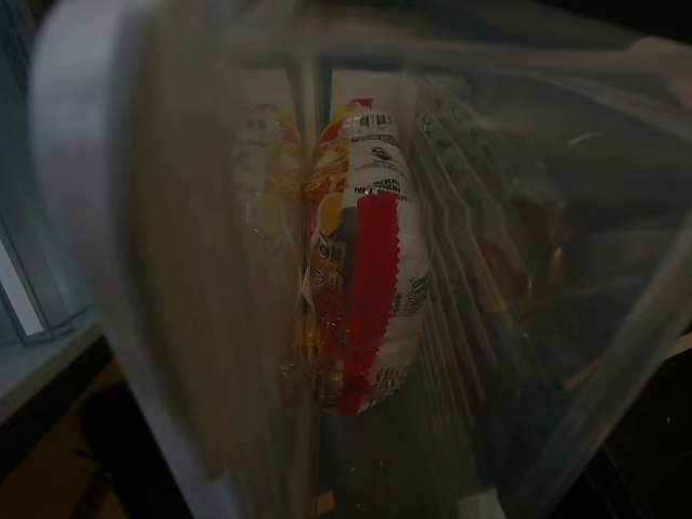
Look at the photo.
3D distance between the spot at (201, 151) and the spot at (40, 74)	3.2 centimetres
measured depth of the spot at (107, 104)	6.1 centimetres
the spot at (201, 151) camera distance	9.0 centimetres
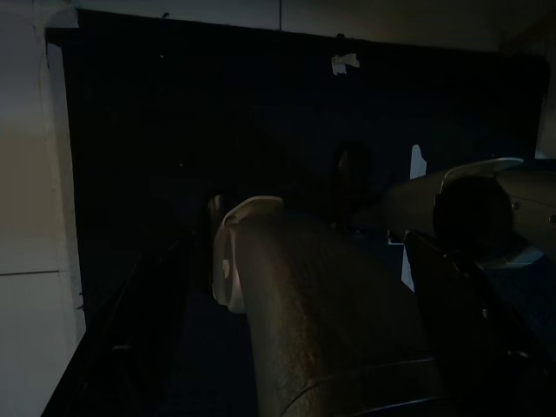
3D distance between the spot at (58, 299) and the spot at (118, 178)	20.9 centimetres
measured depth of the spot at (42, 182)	50.6 centimetres
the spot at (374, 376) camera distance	10.3 centimetres
